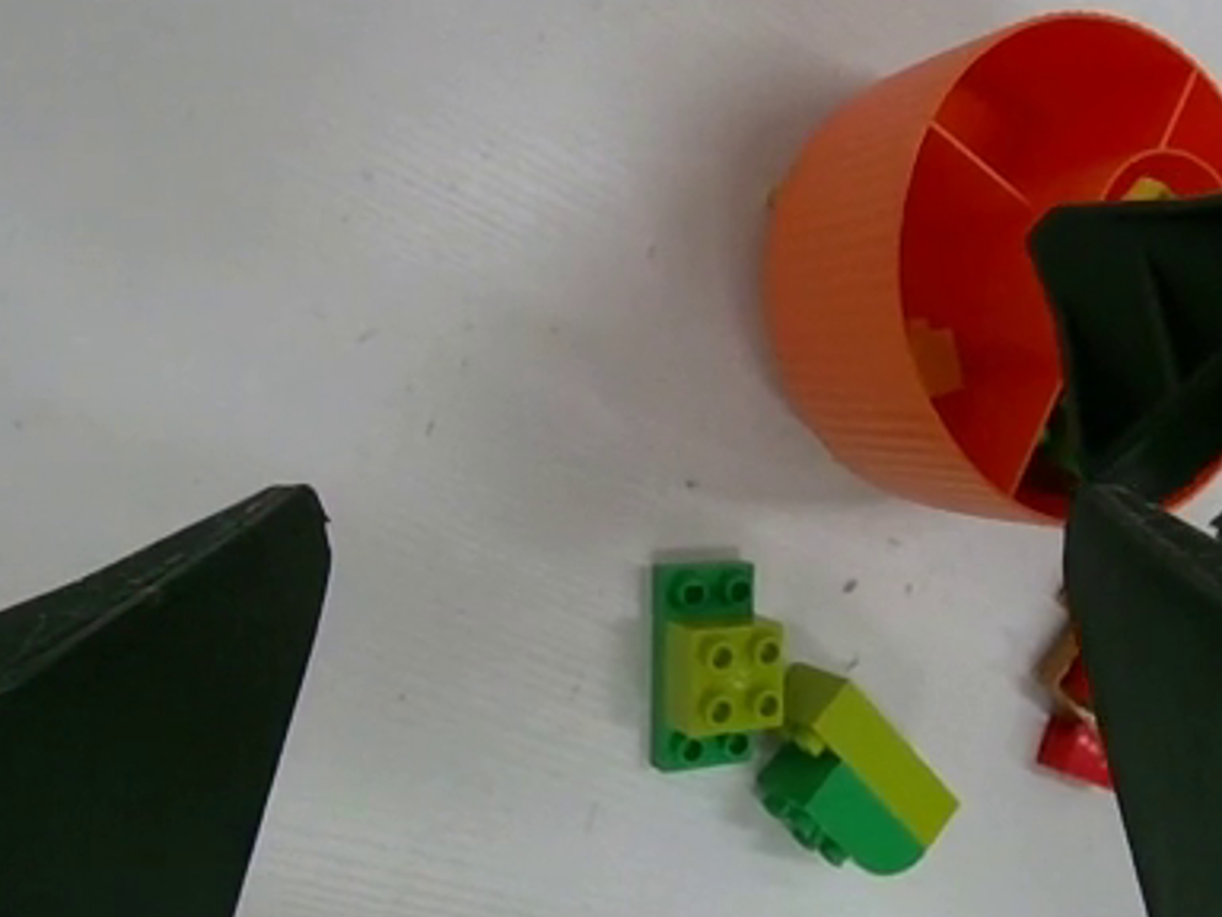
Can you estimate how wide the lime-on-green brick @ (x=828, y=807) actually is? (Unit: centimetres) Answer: 2.8 centimetres.
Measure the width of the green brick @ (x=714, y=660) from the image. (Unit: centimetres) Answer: 3.9 centimetres.
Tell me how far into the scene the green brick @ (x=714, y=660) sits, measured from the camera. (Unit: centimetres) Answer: 37.0 centimetres.
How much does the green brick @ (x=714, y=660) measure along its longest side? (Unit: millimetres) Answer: 63 millimetres.
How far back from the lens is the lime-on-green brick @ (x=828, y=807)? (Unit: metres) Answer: 0.385 metres.
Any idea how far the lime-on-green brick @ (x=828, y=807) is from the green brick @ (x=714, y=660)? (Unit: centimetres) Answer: 6.2 centimetres.
